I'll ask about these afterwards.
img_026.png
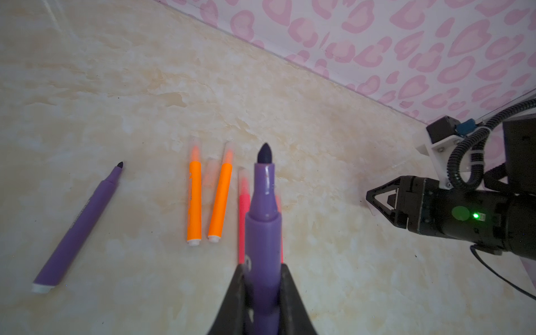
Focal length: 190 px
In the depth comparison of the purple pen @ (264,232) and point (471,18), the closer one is the purple pen @ (264,232).
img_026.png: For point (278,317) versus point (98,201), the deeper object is point (98,201).
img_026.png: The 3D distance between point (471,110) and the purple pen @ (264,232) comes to eighty-five centimetres.
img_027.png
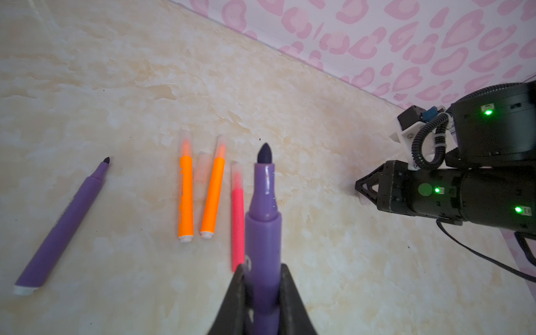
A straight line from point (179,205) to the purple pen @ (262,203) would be nineteen centimetres long.
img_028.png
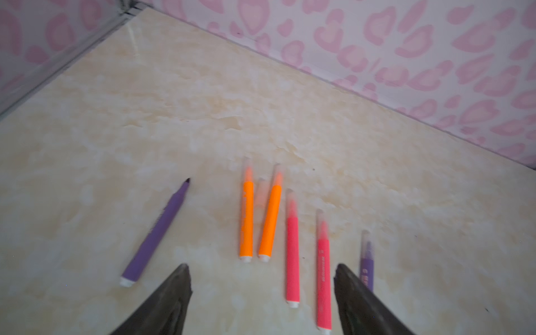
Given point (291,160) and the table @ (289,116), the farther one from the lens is the table @ (289,116).
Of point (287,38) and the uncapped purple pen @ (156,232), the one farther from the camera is point (287,38).
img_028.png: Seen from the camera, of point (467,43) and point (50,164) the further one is point (467,43).
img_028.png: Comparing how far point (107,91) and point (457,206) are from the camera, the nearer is point (107,91).
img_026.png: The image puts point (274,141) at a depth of thirty-three centimetres.
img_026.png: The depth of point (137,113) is twenty-six centimetres.
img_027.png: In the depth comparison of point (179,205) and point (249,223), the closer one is point (249,223).
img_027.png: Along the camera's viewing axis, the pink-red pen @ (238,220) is twenty-three centimetres out.
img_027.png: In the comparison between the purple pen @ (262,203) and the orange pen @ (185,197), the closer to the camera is the purple pen.
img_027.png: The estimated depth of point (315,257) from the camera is twenty-seven centimetres.
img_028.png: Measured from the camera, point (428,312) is twenty-seven centimetres away.
